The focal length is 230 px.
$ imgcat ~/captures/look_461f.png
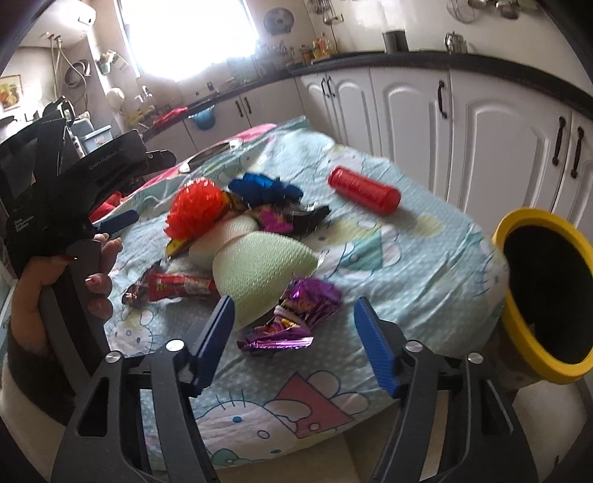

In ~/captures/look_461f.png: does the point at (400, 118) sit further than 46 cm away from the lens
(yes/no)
yes
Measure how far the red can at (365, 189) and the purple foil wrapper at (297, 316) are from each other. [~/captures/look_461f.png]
Estimated: 15.5 cm.
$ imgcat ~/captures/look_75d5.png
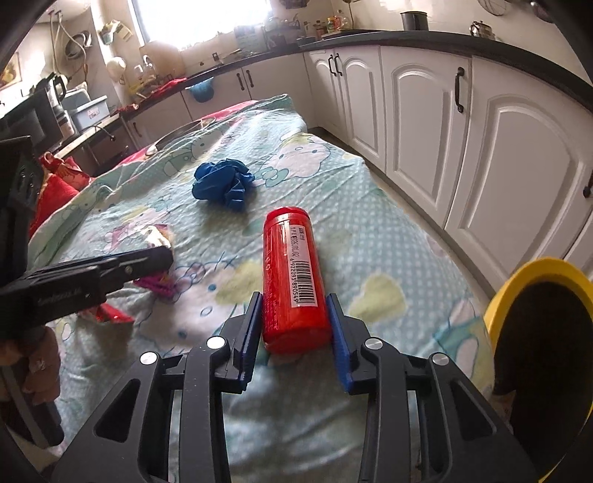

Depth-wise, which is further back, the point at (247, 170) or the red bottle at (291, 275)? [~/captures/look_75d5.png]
The point at (247, 170) is deeper.
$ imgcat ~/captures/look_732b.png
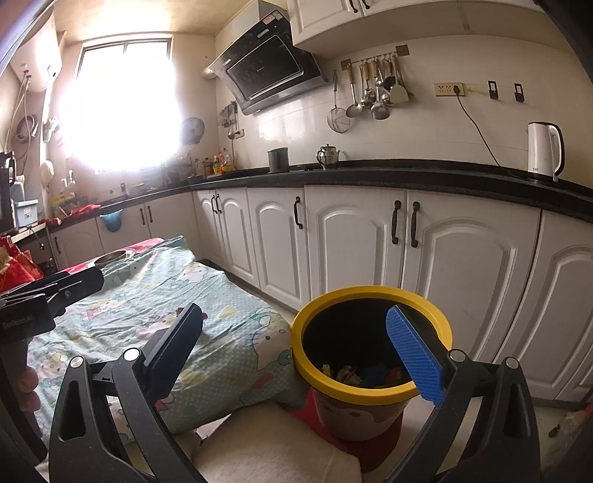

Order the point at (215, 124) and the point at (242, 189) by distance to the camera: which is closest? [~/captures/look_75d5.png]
Should be the point at (242, 189).
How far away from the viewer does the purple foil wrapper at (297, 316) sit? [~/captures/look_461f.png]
Approximately 14.8 cm.
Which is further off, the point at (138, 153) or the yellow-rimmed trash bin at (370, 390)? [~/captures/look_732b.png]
The more distant is the point at (138, 153).
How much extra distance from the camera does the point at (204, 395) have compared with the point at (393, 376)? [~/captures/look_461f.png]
By about 7.2 cm.
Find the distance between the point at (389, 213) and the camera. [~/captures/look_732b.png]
61.0 cm or so.
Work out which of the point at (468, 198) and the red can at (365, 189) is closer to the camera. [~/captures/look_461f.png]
The red can at (365, 189) is in front.
